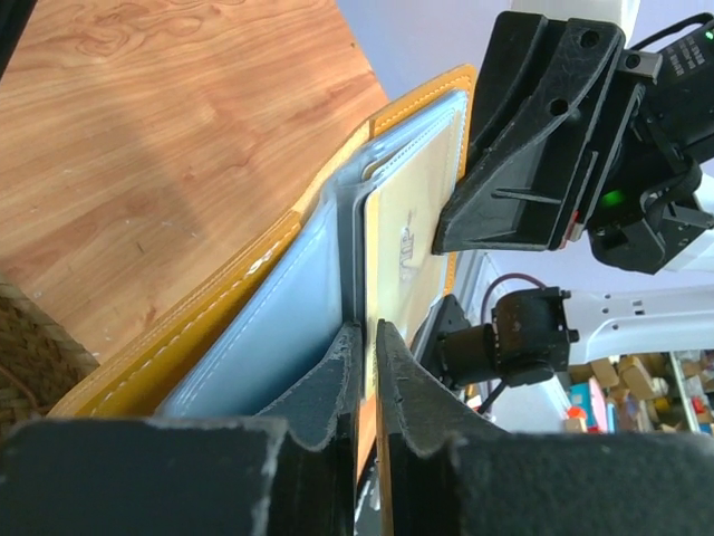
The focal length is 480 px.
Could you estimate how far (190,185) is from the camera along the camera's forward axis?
1.118 ft

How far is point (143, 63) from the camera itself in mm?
342

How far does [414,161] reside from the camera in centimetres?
13.8

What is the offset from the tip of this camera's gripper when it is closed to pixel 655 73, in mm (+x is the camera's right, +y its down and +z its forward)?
(126, -104, 55)

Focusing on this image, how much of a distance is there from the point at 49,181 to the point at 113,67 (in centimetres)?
10.2

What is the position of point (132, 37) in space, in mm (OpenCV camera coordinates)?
(-156, -160, 341)

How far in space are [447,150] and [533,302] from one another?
369 millimetres

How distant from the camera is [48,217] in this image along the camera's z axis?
0.844 ft

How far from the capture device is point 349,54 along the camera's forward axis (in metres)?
0.622

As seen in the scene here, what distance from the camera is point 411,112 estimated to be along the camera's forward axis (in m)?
0.143

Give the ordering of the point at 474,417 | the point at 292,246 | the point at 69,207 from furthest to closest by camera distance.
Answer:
1. the point at 69,207
2. the point at 292,246
3. the point at 474,417

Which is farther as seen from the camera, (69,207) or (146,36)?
(146,36)

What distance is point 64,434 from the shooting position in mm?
34

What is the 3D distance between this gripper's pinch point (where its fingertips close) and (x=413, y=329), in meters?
0.045

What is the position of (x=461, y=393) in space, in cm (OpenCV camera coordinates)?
(12.4, 14.9, 56.4)

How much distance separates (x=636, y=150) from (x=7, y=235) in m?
0.357

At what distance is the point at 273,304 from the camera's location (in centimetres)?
10.5

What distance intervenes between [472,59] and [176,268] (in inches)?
20.38

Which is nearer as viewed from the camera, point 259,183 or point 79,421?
point 79,421

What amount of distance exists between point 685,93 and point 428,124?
19.6 centimetres

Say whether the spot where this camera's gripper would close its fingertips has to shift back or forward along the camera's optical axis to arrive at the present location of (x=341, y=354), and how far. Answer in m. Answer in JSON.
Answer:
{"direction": "back", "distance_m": 0.039}

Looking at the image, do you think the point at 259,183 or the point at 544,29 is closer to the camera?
the point at 544,29

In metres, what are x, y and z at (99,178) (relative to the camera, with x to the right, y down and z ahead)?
(-0.151, -0.053, 0.287)

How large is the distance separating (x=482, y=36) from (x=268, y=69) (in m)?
0.324

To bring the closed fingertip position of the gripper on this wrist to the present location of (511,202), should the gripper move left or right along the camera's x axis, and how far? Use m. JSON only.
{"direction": "right", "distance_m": 0.065}

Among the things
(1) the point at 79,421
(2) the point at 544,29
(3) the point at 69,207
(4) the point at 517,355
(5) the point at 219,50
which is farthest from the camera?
(4) the point at 517,355

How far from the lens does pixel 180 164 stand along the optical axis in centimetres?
34.0
